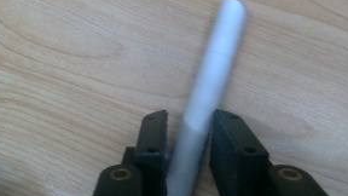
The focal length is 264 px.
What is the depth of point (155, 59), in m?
0.123
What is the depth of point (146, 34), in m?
0.126
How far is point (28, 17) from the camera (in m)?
0.133
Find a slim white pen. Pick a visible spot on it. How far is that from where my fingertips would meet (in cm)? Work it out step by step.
Where the fingertips would meet: pixel (184, 137), depth ≈ 11.2 cm
Slim white pen: pixel (208, 80), depth ≈ 9.9 cm
Forward = object depth − fingertip depth = 9.9 − 11.2 = -1.3 cm
Right of the fingertips ≈ 0.8 cm
Down from the fingertips ≈ -2.2 cm
Distance = √(forward² + right² + down²) = √((-1.3)² + 0.8² + (-2.2)²) = 2.7 cm
